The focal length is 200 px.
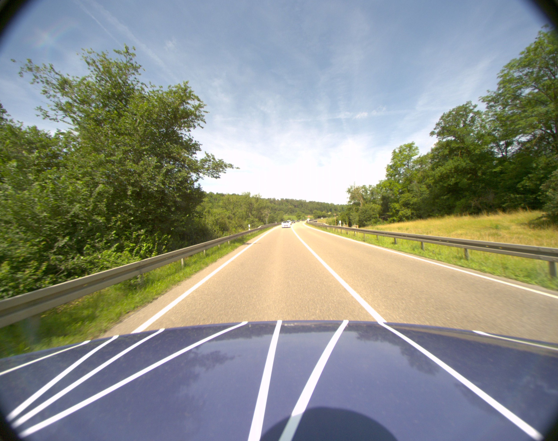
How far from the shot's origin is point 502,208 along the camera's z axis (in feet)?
103

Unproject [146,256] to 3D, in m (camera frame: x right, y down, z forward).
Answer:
(-5.73, 1.44, 8.40)

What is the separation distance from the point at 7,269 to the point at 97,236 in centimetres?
241

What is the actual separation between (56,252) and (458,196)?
51.7 meters

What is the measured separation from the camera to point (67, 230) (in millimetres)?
6805

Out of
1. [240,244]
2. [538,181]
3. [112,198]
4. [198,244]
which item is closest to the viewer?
[112,198]

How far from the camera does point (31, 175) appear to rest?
7428mm

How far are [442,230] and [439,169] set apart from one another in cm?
1566

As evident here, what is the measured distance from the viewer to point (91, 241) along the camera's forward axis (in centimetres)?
695

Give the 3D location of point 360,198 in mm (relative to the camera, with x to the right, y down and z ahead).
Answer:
(29699, -9034, 72653)

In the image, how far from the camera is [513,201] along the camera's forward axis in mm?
26629

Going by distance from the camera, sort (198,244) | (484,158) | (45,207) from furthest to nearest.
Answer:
(484,158)
(198,244)
(45,207)

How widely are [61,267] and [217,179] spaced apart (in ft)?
24.7

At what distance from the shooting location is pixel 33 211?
5.91m

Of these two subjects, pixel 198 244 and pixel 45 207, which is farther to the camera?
pixel 198 244

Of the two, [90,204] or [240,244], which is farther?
[240,244]

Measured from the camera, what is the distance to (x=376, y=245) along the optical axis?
38.3 ft

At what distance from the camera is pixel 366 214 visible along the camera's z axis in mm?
63656

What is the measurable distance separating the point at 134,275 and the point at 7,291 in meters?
2.41

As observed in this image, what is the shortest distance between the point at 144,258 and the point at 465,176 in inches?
1816

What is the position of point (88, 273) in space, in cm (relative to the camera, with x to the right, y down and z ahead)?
(-594, 157, 607)

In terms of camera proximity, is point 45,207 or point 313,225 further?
point 313,225

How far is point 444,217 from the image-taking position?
38.6 m
